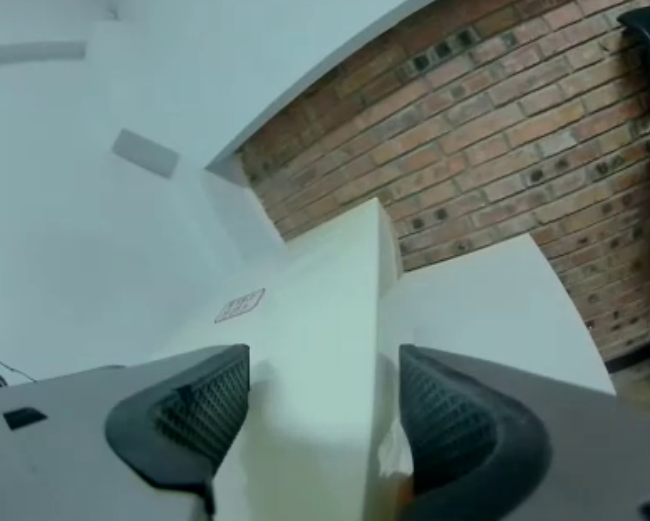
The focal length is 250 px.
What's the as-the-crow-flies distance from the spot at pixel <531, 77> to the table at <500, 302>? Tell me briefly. My estimate is 23.2 inches.
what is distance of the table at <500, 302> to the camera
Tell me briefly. Approximately 20.5 inches.
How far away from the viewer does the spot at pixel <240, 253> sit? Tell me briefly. Roughly 35.4 inches from the viewpoint.
